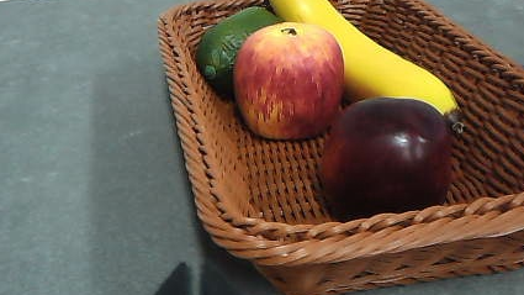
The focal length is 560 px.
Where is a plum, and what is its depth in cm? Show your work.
Position in the image: (388, 156)
Edge pixels: (320, 164), (453, 145)
Size in the image = sqrt((453 - 320)**2 + (164 - 145)**2) = 134 px
Physical size ~ 6.3 cm
Depth = focal length * physical size / size in the image = 560 * 6.3 / 134 = 26.3 cm
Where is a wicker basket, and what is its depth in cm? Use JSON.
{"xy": [372, 248], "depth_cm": 21.0}
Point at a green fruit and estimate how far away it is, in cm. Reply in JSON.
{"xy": [231, 46], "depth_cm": 38.6}
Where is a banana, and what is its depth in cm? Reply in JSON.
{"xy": [349, 46], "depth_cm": 37.5}
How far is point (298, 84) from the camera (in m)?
0.327
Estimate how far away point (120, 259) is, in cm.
29.7
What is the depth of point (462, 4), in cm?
57.2
